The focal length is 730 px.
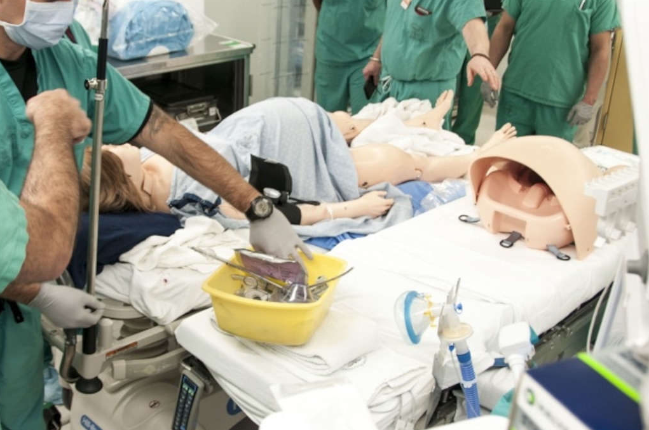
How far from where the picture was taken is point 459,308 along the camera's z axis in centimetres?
160

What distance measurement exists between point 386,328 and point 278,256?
12.8 inches

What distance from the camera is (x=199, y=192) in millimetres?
2407

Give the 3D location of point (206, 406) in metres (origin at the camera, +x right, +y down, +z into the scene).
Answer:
(-0.35, 0.56, 2.13)

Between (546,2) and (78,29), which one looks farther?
(546,2)

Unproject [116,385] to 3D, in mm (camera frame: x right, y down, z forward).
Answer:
(-585, 478, 2008)

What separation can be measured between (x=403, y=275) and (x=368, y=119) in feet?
5.08

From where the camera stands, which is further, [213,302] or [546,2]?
[546,2]

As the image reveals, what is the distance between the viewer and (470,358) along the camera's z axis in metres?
1.35

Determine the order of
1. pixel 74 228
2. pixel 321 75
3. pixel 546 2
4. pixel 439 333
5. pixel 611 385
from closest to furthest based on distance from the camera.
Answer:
pixel 611 385 → pixel 74 228 → pixel 439 333 → pixel 546 2 → pixel 321 75

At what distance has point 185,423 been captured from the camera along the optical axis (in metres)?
1.80

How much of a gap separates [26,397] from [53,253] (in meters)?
0.75

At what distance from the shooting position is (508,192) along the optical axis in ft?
7.13

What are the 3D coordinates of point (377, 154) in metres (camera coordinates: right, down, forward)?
(0.20, -0.23, 2.82)

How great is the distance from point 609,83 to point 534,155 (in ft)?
9.53

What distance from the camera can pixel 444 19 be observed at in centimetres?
361

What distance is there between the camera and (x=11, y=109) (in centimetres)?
148

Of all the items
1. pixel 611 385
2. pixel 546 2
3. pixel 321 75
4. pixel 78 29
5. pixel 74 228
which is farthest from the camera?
pixel 321 75

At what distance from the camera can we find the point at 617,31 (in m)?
4.21

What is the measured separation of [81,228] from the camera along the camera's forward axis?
208 centimetres

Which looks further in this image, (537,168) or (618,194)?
(537,168)

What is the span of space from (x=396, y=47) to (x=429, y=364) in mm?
2431

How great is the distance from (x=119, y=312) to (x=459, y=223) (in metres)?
1.04
